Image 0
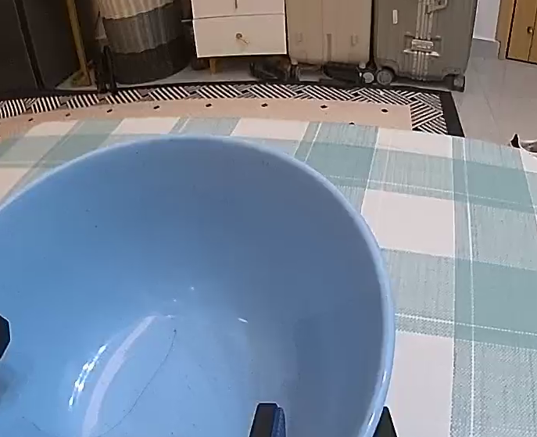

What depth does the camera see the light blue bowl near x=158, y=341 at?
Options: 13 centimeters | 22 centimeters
22 centimeters
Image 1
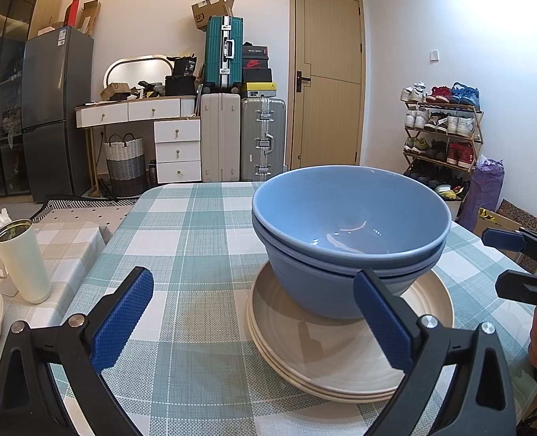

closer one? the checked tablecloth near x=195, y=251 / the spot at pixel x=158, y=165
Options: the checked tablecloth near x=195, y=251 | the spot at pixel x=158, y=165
the checked tablecloth near x=195, y=251
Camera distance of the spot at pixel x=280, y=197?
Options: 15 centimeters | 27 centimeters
27 centimeters
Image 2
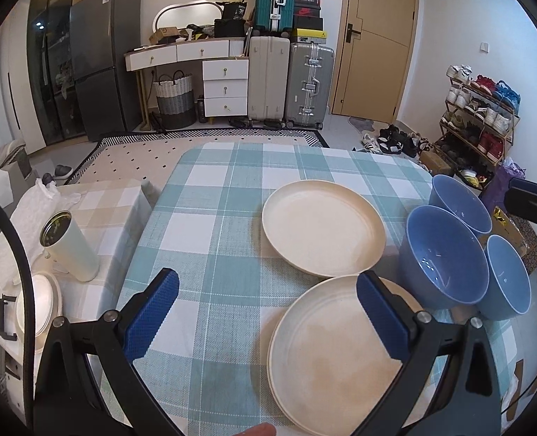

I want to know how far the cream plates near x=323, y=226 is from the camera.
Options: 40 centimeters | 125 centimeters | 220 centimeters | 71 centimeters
40 centimeters
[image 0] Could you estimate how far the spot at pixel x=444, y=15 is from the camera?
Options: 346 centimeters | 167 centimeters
167 centimeters
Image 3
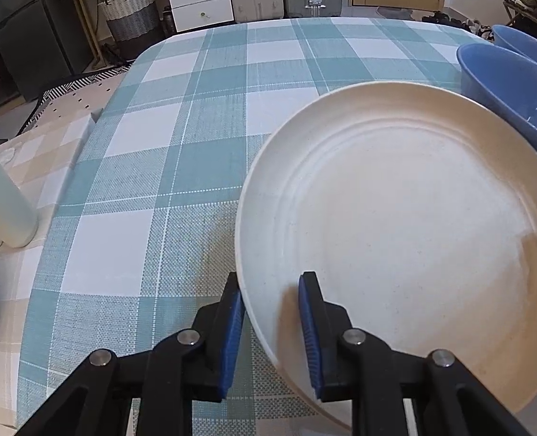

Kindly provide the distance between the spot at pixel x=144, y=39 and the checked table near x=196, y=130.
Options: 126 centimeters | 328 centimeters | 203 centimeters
203 centimeters
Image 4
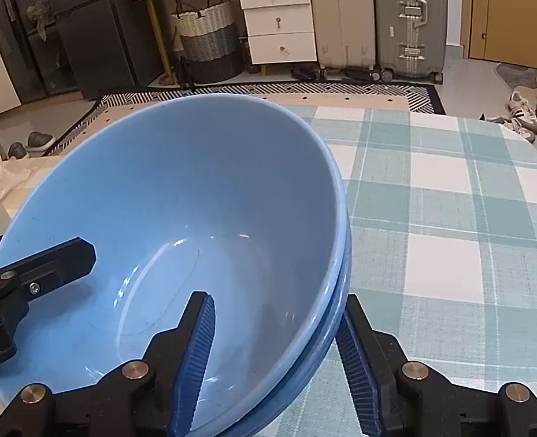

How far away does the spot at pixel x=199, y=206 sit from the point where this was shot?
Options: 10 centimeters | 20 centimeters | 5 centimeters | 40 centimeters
20 centimeters
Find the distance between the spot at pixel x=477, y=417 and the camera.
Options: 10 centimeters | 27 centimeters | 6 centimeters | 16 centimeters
6 centimeters
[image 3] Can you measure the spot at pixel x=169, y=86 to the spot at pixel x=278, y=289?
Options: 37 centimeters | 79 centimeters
37 centimeters
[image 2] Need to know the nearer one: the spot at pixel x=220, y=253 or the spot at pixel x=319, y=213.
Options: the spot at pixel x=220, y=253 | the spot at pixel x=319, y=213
the spot at pixel x=220, y=253
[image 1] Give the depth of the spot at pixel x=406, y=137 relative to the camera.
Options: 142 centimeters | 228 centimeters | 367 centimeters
228 centimeters
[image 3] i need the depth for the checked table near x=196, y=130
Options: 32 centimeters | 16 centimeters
32 centimeters
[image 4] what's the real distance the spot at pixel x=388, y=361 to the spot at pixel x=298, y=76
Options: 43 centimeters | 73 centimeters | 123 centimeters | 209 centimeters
209 centimeters
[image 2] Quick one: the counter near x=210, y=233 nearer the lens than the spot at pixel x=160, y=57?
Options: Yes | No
Yes
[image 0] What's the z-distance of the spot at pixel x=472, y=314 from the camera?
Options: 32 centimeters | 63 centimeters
32 centimeters
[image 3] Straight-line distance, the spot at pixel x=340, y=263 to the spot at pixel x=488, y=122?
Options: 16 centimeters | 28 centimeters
16 centimeters
